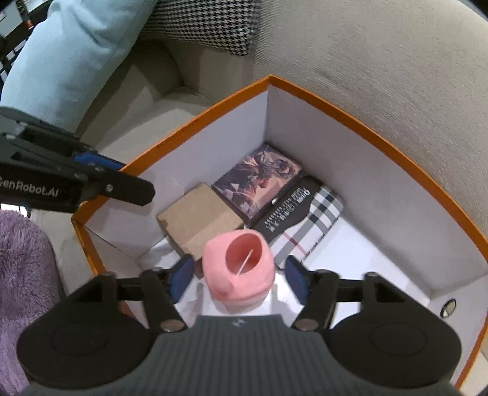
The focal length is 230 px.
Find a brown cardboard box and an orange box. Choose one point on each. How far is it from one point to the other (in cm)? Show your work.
Brown cardboard box: pixel (198, 219), depth ≈ 20.0 cm
Orange box: pixel (346, 120), depth ≈ 16.3 cm
Difference across the image ≈ 14.8 cm
Depth difference = 20.0 - 16.3 = 3.7 cm
Straight-line distance = √(difference across the image² + depth difference²) = √(14.8² + 3.7²) = 15.3 cm
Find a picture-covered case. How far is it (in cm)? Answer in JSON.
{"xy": [259, 180], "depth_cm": 23.4}
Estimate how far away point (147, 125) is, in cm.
33.8
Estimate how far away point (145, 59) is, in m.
0.351
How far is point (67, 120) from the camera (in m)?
0.243
